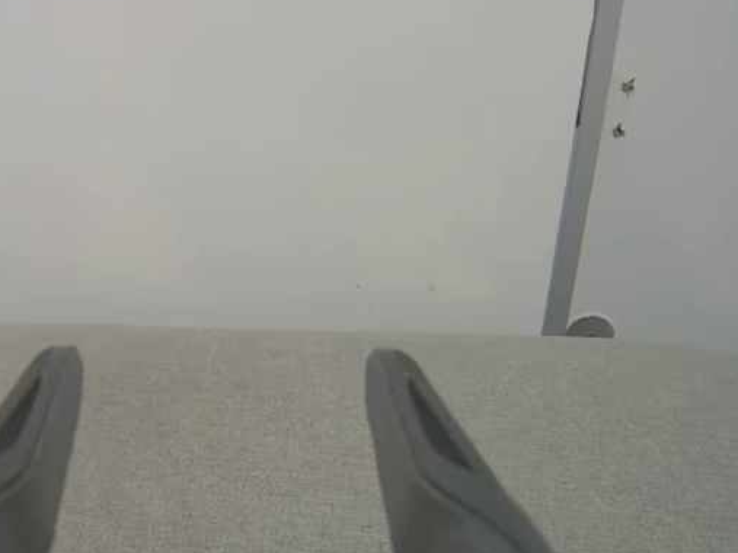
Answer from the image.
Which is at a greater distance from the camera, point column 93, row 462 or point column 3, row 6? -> point column 3, row 6
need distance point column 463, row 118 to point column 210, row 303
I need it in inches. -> 10.3 inches
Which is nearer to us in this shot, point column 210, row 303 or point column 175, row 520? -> point column 175, row 520
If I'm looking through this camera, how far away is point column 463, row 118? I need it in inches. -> 23.3 inches
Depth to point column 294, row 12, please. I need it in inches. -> 21.1 inches
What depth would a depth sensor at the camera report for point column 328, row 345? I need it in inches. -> 17.9 inches
